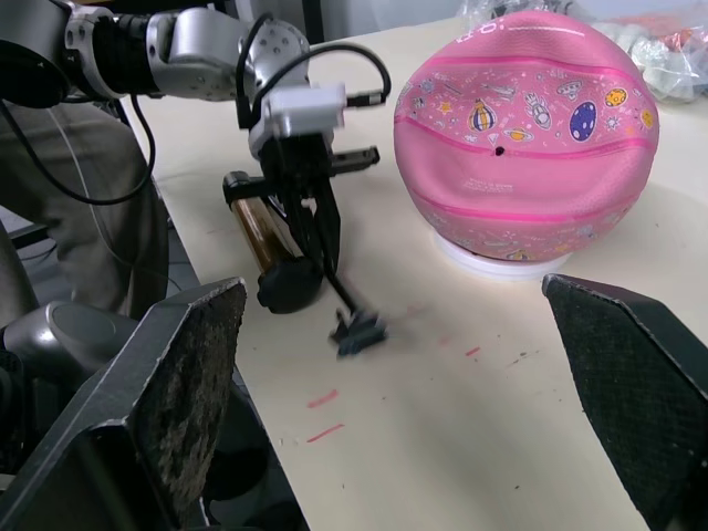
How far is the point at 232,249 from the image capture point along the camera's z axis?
35.2 cm

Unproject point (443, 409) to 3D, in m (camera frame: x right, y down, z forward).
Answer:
(0.048, 0.081, 0.234)

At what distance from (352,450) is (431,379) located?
0.061 metres

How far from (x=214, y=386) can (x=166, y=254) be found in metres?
0.820

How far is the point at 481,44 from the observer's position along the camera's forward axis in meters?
0.287

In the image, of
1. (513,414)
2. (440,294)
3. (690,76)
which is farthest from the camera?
(690,76)

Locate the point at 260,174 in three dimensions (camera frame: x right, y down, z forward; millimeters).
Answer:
(-97, -90, 444)

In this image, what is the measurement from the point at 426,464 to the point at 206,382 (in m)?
0.169

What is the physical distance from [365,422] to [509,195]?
16.2cm

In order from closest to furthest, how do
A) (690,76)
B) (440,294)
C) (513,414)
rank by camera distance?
1. (513,414)
2. (440,294)
3. (690,76)

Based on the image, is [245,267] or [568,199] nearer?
[568,199]

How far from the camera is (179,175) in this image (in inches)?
17.87

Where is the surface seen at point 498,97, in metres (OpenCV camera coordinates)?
(0.098, -0.112, 0.291)

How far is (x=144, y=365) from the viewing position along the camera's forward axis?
0.199ft

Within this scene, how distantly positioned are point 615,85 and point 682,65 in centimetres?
37.3

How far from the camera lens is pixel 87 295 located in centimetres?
74.9

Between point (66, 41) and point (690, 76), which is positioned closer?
point (66, 41)

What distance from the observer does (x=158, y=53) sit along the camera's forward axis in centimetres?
30.7

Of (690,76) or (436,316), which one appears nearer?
(436,316)

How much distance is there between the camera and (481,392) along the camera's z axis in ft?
0.790

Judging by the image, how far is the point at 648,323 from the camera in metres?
0.068

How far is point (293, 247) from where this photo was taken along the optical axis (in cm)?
33.2
